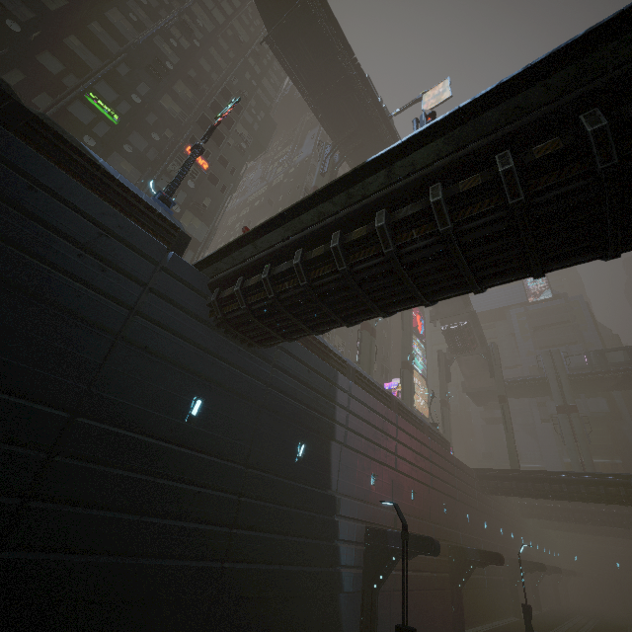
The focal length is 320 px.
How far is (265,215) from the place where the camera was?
45.1 m

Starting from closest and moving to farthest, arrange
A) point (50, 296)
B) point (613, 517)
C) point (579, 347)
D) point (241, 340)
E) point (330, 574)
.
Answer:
point (50, 296) → point (241, 340) → point (330, 574) → point (613, 517) → point (579, 347)

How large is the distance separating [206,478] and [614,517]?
5401 cm

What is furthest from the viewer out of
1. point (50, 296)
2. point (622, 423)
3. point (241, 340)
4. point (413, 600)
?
point (622, 423)

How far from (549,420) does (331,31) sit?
61.7 m

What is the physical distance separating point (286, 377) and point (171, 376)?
17.5 feet

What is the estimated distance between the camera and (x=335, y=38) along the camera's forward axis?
87.1 feet

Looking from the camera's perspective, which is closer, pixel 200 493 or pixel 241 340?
pixel 200 493

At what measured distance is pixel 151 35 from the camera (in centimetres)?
2575

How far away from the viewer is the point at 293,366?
14938 mm

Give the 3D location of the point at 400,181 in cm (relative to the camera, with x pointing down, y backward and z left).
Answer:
(-333, -780, -208)

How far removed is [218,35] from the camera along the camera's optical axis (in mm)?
34469

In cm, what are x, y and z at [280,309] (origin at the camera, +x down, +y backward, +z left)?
(-20, -1007, 112)

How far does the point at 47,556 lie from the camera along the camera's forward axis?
707cm

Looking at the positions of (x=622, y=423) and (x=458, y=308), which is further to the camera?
(x=622, y=423)

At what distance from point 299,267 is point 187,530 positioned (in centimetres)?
854

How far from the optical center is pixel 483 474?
109 ft

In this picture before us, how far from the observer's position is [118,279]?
379 inches

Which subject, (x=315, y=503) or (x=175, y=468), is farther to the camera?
(x=315, y=503)

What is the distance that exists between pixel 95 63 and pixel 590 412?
70003 millimetres

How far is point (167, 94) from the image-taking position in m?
27.6

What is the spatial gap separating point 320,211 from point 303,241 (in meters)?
0.98

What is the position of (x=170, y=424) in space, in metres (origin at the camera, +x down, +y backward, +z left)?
(3.43, -10.03, 4.62)
